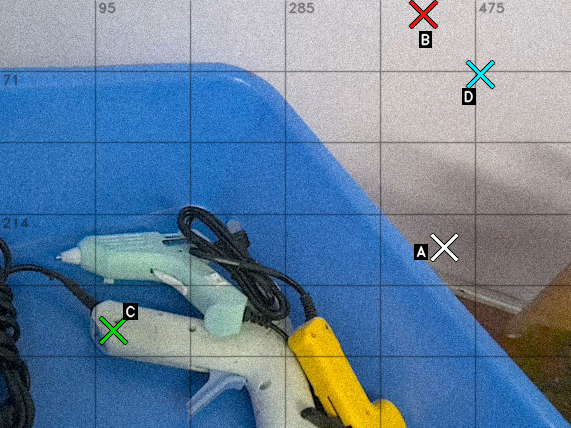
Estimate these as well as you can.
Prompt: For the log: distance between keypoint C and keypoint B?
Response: approximately 12.3 inches

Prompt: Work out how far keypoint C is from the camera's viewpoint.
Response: approximately 13.1 inches

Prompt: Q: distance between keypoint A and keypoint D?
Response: approximately 7.8 inches

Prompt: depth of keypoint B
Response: approximately 15.6 inches

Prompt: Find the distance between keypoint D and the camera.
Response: approximately 16.7 inches

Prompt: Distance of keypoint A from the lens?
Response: approximately 22.0 inches

